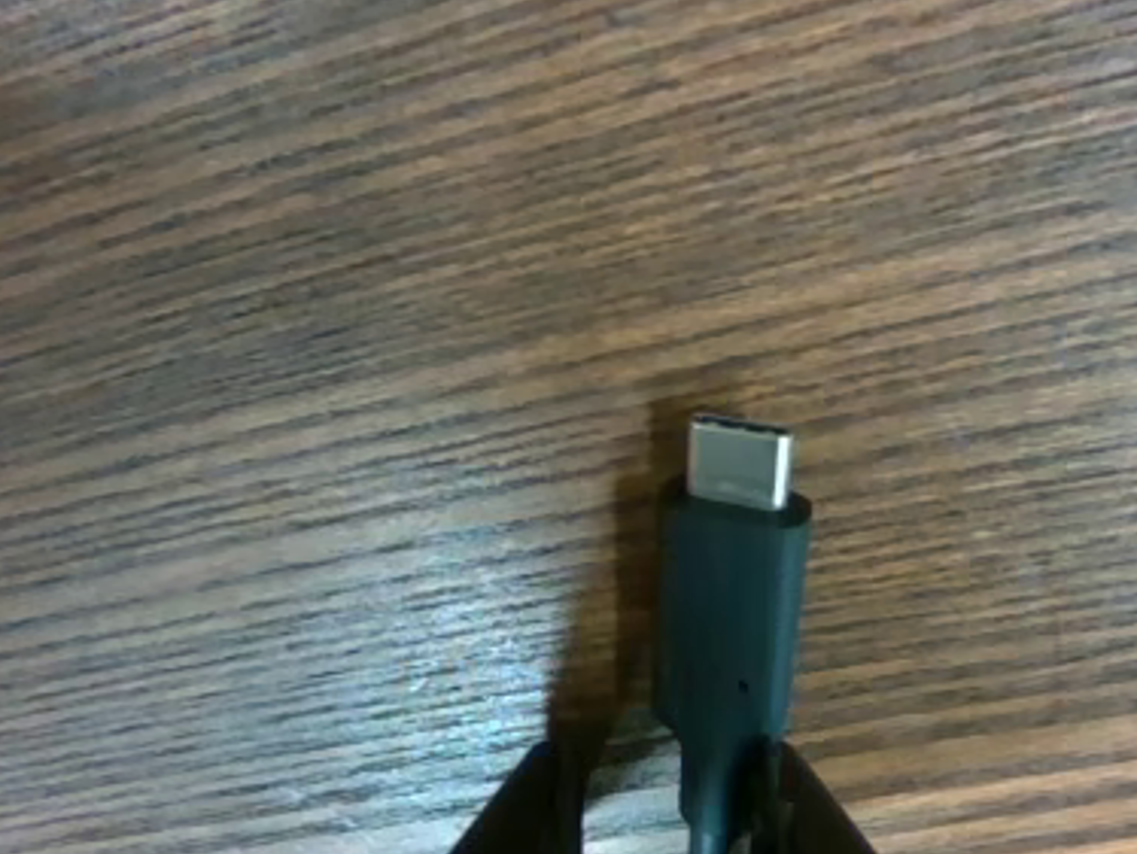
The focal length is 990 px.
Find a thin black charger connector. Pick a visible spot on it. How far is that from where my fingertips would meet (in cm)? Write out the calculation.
Where the fingertips would meet: at (666, 787), depth ≈ 9.5 cm
Thin black charger connector: at (734, 518), depth ≈ 8.1 cm
Ahead = object depth − fingertip depth = 8.1 − 9.5 = -1.4 cm
Right of the fingertips ≈ 0.6 cm
Down from the fingertips ≈ -2.7 cm
Distance = √(ahead² + right² + down²) = √((-1.4)² + 0.6² + (-2.7)²) = 3.1 cm
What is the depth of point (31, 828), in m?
0.108
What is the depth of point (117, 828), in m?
0.107
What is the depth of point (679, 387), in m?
0.081
